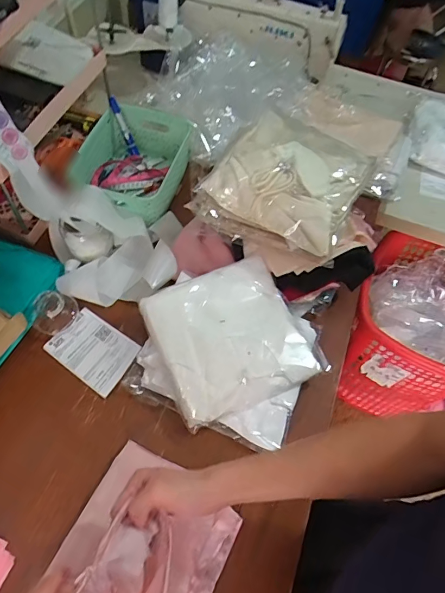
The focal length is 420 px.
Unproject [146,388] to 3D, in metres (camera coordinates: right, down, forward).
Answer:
(-0.126, 0.152, 0.694)

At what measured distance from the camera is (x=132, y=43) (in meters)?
1.041

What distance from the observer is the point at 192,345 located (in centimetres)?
67.6

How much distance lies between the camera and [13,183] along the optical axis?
70.7cm

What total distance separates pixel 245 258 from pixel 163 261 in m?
0.157

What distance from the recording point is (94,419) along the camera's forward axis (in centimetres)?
67.2

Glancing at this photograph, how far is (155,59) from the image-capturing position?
1155mm

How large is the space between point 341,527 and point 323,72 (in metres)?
1.036

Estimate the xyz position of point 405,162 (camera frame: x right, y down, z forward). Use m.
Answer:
(0.452, -0.331, 1.044)

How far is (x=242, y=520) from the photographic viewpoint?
606mm

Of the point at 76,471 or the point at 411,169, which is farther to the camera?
the point at 411,169

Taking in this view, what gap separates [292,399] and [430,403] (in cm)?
78.8

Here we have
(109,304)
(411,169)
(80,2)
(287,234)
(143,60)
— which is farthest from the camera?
(143,60)

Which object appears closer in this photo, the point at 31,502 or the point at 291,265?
the point at 31,502

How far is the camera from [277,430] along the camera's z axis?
671 millimetres

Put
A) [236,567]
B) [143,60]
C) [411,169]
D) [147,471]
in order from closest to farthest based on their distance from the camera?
[147,471]
[236,567]
[411,169]
[143,60]

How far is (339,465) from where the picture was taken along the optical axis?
439mm

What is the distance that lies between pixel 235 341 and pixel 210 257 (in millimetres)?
186

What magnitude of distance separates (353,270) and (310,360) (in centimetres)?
18.8

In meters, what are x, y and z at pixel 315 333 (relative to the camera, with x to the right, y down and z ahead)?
(0.165, 0.066, 0.750)

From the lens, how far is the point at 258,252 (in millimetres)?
763

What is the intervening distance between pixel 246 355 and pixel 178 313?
5.16 inches

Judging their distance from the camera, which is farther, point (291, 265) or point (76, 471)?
point (291, 265)
